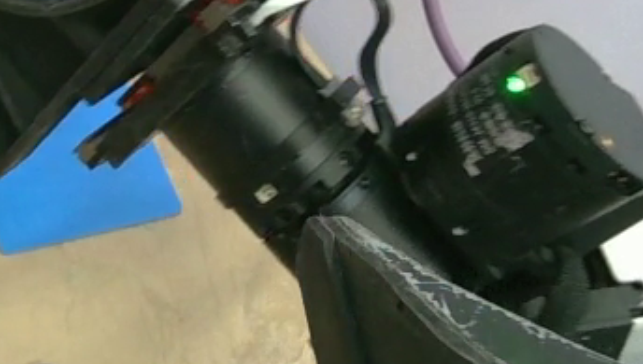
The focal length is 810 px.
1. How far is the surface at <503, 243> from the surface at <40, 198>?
0.325 m
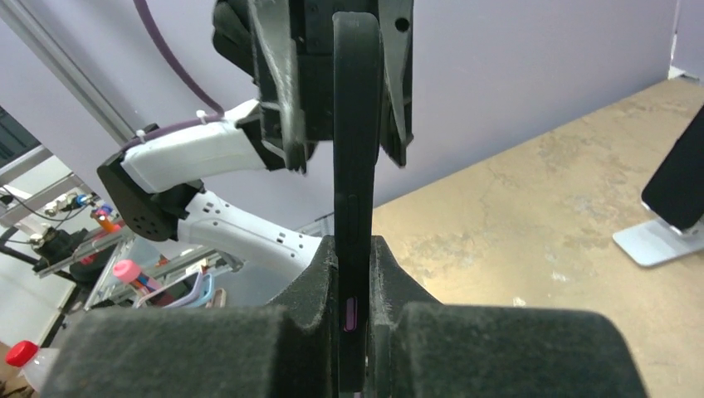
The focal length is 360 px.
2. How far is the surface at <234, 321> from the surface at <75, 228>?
1.734 m
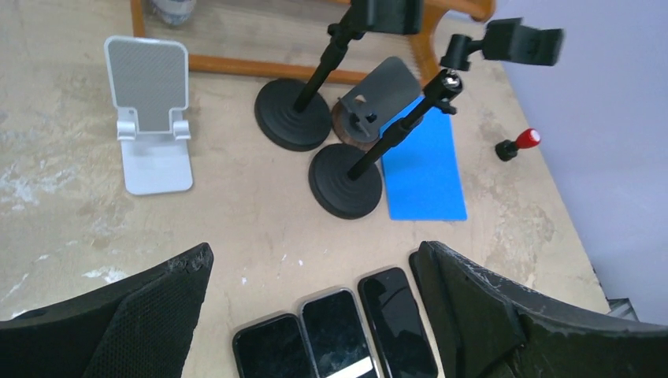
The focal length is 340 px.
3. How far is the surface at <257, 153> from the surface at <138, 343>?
0.363 m
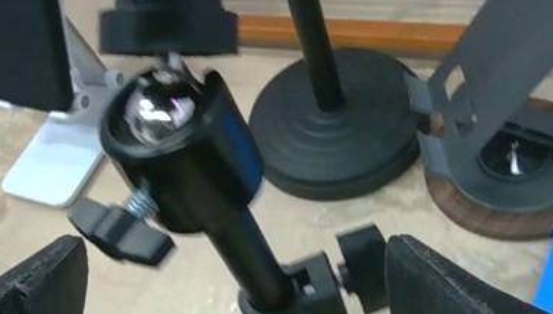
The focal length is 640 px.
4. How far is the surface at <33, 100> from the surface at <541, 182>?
0.308 m
